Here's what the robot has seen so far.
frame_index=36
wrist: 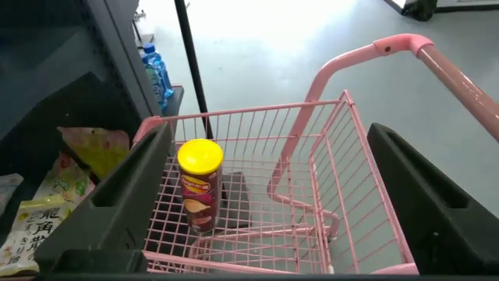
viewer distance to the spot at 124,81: 48.1 centimetres
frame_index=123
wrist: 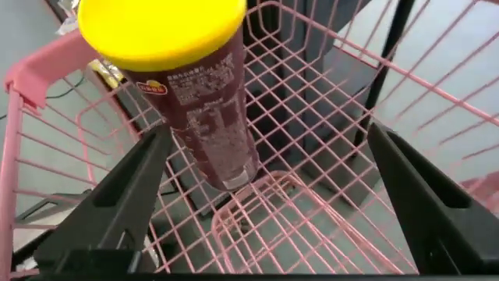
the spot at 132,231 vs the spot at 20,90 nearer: The spot at 132,231
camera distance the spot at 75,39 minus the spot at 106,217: 16.9 centimetres
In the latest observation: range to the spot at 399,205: 9.4 centimetres
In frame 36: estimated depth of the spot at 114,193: 8.2 centimetres
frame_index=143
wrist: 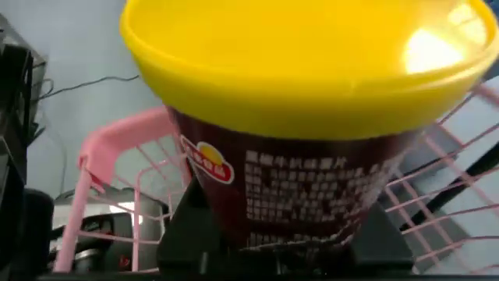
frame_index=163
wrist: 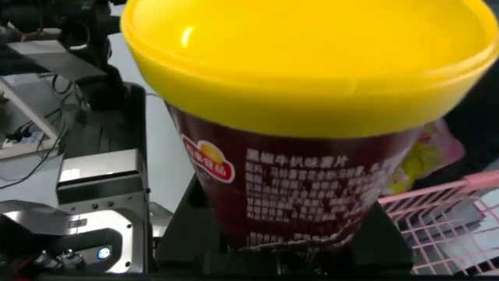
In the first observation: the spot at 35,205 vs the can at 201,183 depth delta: 21.4 centimetres
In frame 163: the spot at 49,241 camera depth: 35.6 centimetres
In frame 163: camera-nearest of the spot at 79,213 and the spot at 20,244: The spot at 20,244
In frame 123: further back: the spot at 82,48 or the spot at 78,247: The spot at 82,48
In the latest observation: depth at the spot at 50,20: 40.7 centimetres
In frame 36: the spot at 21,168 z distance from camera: 63.6 centimetres
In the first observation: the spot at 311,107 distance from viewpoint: 50.3 centimetres
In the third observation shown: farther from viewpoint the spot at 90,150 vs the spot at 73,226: The spot at 90,150
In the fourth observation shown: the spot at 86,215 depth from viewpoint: 40.2 centimetres
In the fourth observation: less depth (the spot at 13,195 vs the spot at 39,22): The spot at 39,22
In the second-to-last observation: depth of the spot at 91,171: 20.3 centimetres
